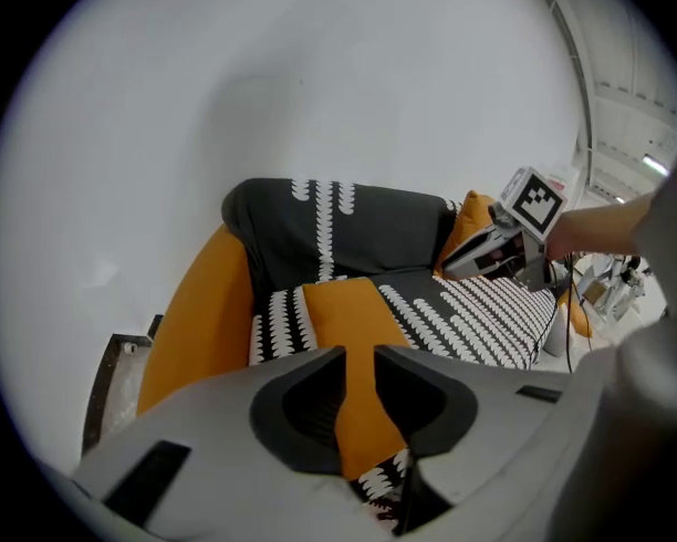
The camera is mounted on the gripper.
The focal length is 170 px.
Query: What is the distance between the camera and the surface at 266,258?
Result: Approx. 0.427 m.
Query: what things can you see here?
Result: a sofa with a patterned cover and cushions, gripper jaws, a hand-held gripper with a square marker on it, someone's arm, a plain wall and some cables.
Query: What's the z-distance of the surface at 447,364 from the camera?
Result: Approx. 0.067 m.
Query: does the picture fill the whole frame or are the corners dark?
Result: the corners are dark
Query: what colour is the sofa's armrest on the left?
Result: orange
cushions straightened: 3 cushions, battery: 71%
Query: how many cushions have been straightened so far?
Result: 3 cushions
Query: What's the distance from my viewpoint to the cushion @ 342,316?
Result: Approx. 0.328 m.
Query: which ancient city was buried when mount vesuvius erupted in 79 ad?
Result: pompeii, along with herculaneum
